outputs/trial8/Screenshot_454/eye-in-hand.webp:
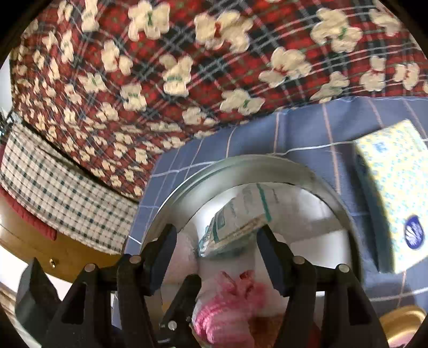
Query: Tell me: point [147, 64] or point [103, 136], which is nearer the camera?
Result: Point [147, 64].
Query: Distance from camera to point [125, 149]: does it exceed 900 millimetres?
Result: No.
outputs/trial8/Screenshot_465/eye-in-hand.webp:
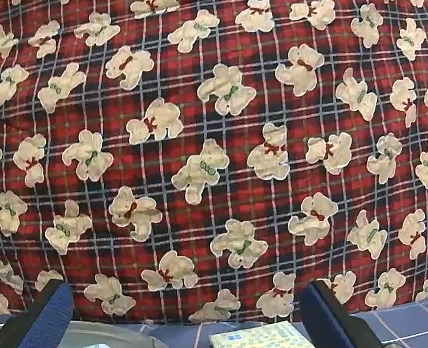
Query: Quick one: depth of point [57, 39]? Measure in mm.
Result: 448 millimetres.
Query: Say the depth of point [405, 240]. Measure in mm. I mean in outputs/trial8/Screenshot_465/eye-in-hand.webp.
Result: 444 millimetres.
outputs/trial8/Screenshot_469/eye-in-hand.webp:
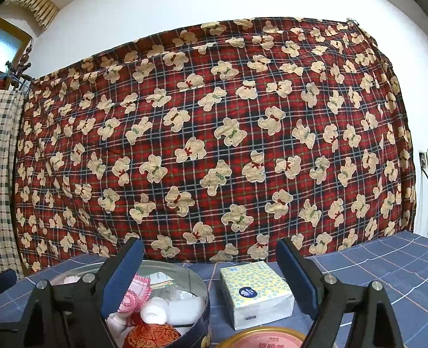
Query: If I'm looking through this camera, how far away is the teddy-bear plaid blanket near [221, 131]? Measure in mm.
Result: 441 millimetres.
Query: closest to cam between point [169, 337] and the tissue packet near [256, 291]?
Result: Point [169, 337].
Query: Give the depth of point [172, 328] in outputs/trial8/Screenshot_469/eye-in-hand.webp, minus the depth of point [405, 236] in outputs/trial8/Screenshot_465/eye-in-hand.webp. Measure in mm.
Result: -286 millimetres.
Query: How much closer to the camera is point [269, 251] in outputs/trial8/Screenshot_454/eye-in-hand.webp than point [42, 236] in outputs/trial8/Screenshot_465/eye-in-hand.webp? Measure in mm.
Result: 330 millimetres.
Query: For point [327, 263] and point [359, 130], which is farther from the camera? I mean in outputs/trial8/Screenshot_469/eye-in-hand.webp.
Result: Point [359, 130].
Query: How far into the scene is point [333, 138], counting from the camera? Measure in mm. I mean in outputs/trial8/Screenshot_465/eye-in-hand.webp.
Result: 435 millimetres.
